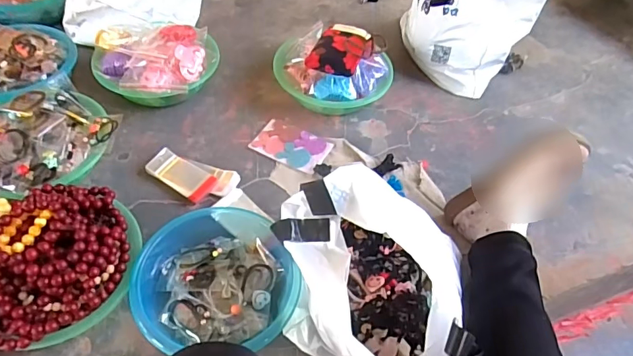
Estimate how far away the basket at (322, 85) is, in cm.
96.7
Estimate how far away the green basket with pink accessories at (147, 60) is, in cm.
94.9
